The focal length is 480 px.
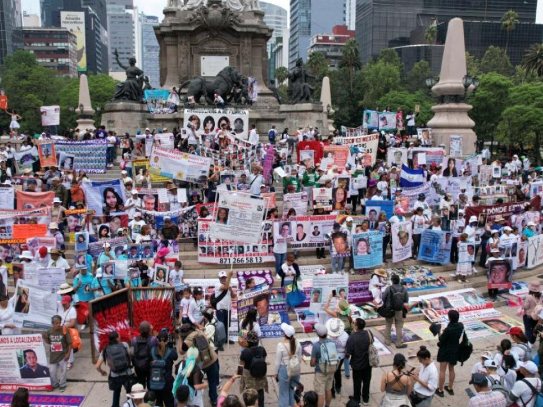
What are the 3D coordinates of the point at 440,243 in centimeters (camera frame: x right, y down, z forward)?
(461, 111, 1334)

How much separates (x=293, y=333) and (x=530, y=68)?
79.2m

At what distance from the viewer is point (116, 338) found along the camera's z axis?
699cm

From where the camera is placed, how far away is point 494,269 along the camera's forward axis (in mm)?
12742

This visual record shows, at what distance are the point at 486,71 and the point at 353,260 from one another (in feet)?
234

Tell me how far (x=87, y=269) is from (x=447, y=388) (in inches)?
298

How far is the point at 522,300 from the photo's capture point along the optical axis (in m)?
12.6

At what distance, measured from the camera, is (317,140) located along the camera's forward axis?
70.0 ft

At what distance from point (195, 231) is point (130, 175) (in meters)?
6.38

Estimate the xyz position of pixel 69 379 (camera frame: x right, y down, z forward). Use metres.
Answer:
(-3.69, 3.23, 8.51)

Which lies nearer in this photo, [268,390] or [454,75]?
[268,390]

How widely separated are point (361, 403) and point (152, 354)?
3.56 m

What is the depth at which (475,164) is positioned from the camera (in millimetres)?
20109

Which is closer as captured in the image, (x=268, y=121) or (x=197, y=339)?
(x=197, y=339)

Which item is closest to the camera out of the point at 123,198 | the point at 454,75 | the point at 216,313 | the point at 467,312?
the point at 216,313

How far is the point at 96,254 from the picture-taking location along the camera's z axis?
1116 cm

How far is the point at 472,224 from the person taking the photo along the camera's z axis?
13.5m

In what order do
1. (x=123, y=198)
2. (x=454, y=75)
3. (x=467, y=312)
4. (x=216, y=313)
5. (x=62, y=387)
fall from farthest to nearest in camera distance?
(x=454, y=75) > (x=123, y=198) > (x=467, y=312) > (x=216, y=313) > (x=62, y=387)

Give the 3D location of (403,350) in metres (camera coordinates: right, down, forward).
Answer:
(2.64, 2.97, 9.75)

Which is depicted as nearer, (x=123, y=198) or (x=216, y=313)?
(x=216, y=313)

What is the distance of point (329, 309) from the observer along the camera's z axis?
30.8 feet

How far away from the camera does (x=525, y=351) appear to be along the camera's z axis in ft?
22.3

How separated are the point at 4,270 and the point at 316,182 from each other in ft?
32.4
